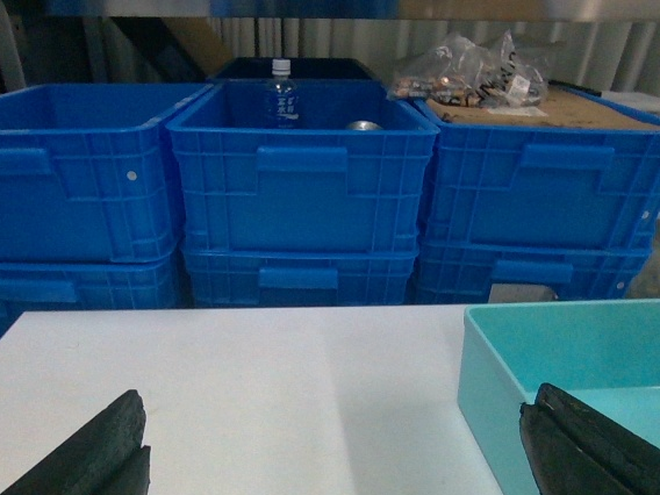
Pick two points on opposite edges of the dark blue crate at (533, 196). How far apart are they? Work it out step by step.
Actual size ≈ 15.5 cm
Endpoints: (529, 245), (539, 128)
Size in pixels = √((539 - 529)² + (245 - 128)²) = 117 px
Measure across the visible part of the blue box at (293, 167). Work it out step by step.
Actual size ≈ 28.8 cm
Endpoints: (180, 167), (424, 167)
Size in pixels = 424 - 180 = 244 px
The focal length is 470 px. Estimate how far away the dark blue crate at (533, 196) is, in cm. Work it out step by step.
Depth = focal length × actual size / size in pixels = 470 × 15.5 / 117 = 62.3 cm
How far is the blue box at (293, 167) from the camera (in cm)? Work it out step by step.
Depth = focal length × actual size / size in pixels = 470 × 28.8 / 244 = 55.5 cm
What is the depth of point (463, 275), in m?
0.668
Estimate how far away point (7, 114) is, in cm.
71.1
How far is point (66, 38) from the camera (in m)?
1.026
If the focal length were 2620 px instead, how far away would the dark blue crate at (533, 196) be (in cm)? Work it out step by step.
Depth = focal length × actual size / size in pixels = 2620 × 15.5 / 117 = 347.1 cm
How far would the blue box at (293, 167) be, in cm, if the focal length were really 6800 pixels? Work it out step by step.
Depth = focal length × actual size / size in pixels = 6800 × 28.8 / 244 = 802.6 cm
